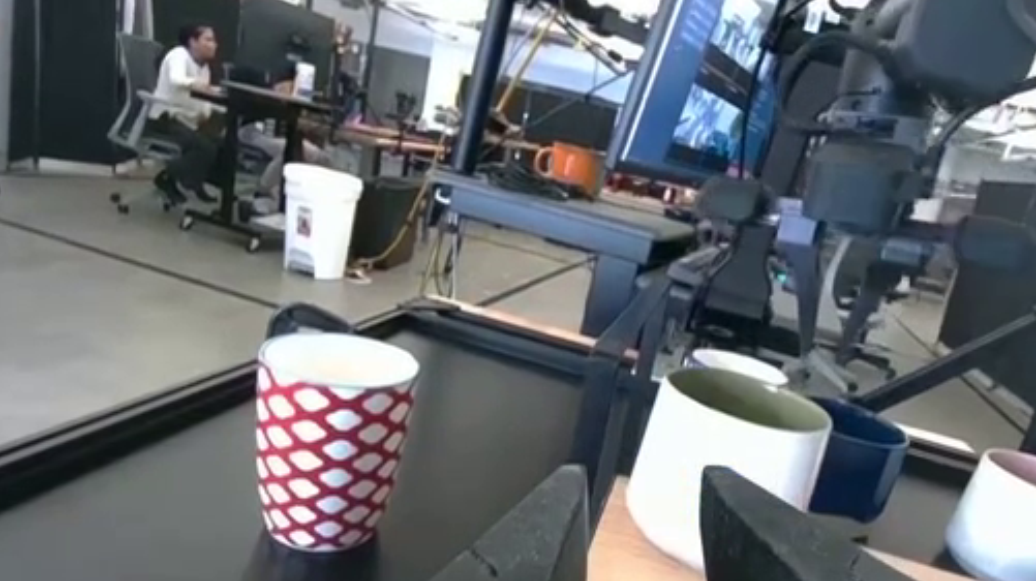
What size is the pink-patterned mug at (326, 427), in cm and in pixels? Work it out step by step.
Physical span ≈ 12.6 cm
Endpoints: (302, 549), (345, 334)
Apparent span = √((345 - 302)² + (549 - 334)²) = 219 px
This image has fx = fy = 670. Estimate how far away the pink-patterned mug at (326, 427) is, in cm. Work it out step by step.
Depth = focal length · physical span / apparent span = 670 · 12.6 / 219 = 38.5 cm
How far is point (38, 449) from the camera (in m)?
0.390
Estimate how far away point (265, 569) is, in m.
0.358
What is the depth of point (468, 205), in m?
1.221
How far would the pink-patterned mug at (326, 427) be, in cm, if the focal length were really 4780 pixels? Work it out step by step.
Depth = focal length · physical span / apparent span = 4780 · 12.6 / 219 = 275.0 cm
